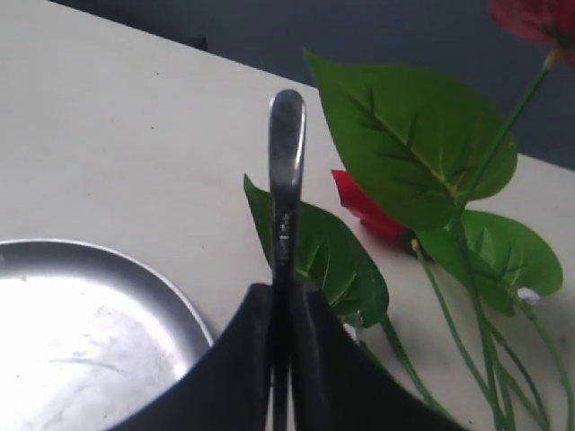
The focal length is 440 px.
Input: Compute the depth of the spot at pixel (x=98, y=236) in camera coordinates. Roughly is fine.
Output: Somewhere near 320 mm.
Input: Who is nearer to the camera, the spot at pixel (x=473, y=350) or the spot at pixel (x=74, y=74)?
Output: The closer one is the spot at pixel (x=473, y=350).
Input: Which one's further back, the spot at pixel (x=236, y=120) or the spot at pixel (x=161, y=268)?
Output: The spot at pixel (x=236, y=120) lies farther out.
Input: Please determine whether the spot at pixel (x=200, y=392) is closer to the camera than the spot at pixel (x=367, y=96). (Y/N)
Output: Y.
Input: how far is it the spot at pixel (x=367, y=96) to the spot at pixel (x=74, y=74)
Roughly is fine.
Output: It's about 370 mm.
